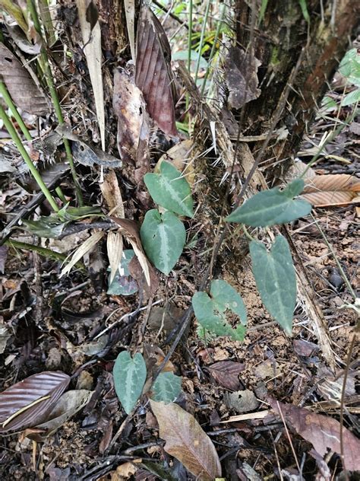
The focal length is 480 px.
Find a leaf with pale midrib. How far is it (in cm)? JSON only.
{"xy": [162, 239], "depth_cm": 66.6}
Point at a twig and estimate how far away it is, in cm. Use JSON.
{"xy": [288, 437], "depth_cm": 65.7}
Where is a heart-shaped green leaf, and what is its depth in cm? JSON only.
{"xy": [276, 279], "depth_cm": 54.4}
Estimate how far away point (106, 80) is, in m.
0.652
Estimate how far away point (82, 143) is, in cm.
67.3
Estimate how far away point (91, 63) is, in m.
0.626
